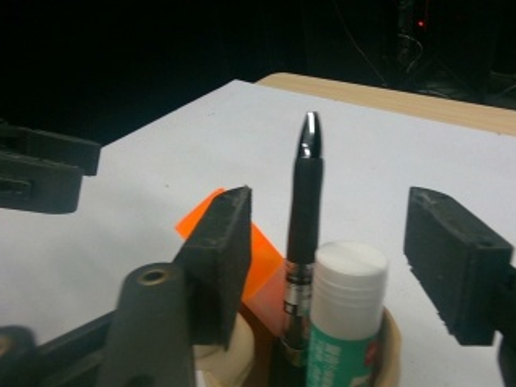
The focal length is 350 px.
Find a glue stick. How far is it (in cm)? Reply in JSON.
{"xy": [352, 265], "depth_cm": 11.6}
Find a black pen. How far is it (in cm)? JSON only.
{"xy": [303, 221], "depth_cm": 12.5}
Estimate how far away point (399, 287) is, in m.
0.23
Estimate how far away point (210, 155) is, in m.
0.40
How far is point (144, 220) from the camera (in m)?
0.32
